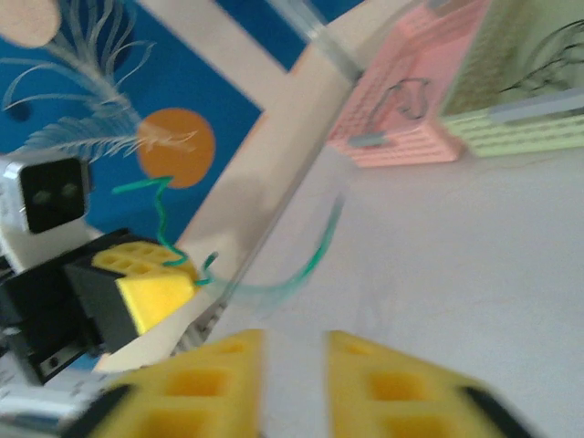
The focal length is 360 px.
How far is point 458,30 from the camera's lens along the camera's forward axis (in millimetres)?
598

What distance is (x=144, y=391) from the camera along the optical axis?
0.063m

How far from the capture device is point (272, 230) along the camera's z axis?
2.475ft

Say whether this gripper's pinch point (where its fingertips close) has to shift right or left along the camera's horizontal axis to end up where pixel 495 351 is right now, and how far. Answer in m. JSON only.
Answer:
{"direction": "right", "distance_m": 0.175}

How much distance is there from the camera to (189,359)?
0.074 metres

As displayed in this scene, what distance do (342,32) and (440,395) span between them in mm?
901

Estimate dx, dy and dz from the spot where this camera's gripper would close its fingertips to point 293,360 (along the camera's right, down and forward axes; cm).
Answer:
(0.3, 15.8, 39.0)

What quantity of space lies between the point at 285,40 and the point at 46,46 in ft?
1.570

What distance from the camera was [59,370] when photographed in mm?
214

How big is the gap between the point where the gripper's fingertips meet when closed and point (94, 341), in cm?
18.3

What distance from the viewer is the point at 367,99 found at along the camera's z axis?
2.039ft

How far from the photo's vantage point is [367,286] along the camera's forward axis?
459 mm

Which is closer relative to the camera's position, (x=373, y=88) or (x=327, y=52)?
(x=373, y=88)

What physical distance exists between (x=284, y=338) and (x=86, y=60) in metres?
0.604

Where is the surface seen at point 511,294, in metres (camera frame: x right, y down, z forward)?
(0.200, 0.068, 0.321)

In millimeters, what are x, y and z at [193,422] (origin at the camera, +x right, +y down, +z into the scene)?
(-16, 34, 60)

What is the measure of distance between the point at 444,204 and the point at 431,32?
0.371 meters

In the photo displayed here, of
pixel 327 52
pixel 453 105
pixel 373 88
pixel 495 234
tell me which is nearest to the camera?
pixel 495 234

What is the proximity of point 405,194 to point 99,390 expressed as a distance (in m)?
0.461

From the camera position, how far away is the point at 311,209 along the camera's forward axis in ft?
2.218

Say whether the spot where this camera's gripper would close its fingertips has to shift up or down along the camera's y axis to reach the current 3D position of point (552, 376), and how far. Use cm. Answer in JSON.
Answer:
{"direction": "down", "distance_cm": 8.4}

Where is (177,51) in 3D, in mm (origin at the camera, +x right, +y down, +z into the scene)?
(-228, -339, 721)

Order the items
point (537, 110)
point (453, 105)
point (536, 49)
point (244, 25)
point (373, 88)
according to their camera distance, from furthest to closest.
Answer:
point (244, 25) > point (373, 88) > point (536, 49) > point (453, 105) > point (537, 110)

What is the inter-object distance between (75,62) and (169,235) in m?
0.362

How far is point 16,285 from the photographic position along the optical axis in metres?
0.191

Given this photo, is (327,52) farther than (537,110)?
Yes

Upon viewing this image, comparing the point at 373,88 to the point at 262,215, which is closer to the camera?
the point at 373,88
